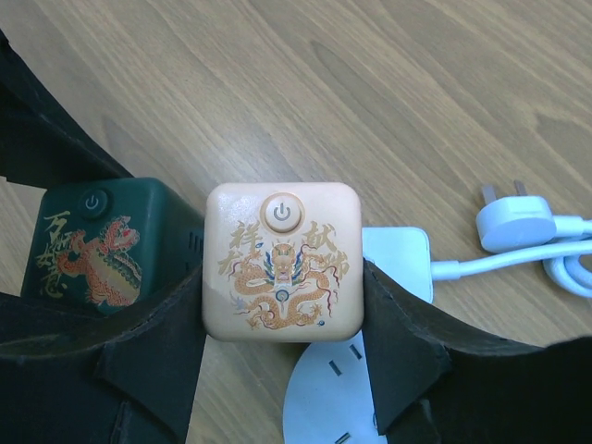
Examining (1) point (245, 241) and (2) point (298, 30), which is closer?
(1) point (245, 241)

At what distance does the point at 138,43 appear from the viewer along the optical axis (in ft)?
0.885

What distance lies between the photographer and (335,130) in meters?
0.240

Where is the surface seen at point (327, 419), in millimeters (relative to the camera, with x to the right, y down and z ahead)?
(14, 93, 173)

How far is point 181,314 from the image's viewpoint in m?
0.110

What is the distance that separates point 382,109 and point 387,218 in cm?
7.4

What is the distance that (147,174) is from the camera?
245mm

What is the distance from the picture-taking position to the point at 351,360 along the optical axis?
17.9cm

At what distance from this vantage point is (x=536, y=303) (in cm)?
20.6

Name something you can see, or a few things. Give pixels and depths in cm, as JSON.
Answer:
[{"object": "peach cube adapter", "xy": [282, 260], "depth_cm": 12.5}, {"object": "white plug", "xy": [513, 217], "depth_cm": 19.1}]

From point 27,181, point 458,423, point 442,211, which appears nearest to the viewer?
point 458,423

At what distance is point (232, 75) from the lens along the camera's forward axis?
0.842ft

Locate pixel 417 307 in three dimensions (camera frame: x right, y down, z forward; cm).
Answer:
(3.2, 2.2, 9.6)

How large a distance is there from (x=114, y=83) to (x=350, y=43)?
0.565ft

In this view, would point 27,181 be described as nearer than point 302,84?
Yes

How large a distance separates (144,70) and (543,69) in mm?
275

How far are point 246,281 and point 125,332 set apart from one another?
4.8cm

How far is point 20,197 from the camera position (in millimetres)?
249
